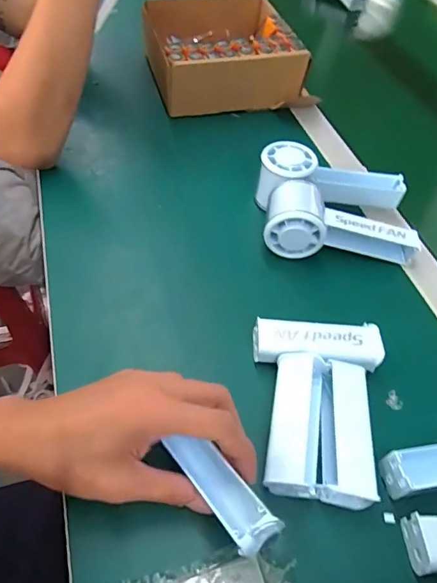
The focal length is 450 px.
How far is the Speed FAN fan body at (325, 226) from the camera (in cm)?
44.1
